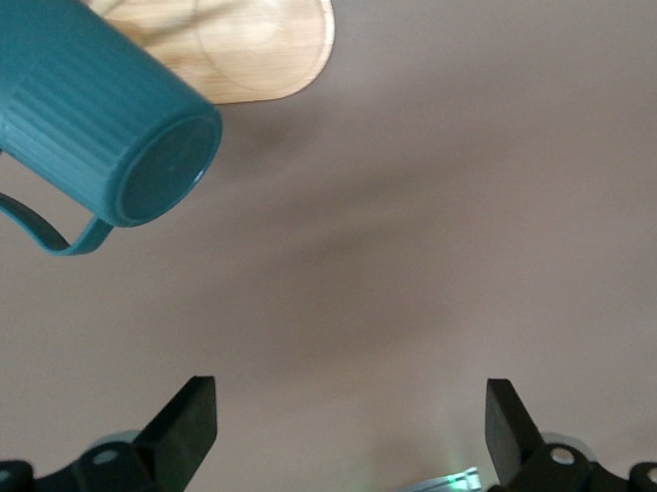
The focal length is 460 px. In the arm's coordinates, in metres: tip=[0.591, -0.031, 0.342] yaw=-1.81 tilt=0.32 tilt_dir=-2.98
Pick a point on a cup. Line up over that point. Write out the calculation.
Cup: at (106, 120)
Spot straight below the gripper: (329, 152)
Gap right in the picture ≈ -0.096 m
Gap up in the picture ≈ 0.086 m
Picture right, in the arm's axes = (cos(yaw), sin(yaw)) = (cos(-1.81), sin(-1.81)) = (-0.237, -0.972)
Picture up, in the arm's axes = (-sin(yaw), cos(yaw)) = (0.972, -0.237)
Move = gap right · picture right + gap up · picture up = -0.096 · (-0.237, -0.972) + 0.086 · (0.972, -0.237) = (0.106, 0.073) m
Target = tip + move = (0.591, -0.031) + (0.106, 0.073) = (0.697, 0.042) m
Length of the move = √(0.106² + 0.073²) = 0.129 m
Lined up to begin with (within 0.02 m)? 0.129 ≥ 0.02, so no
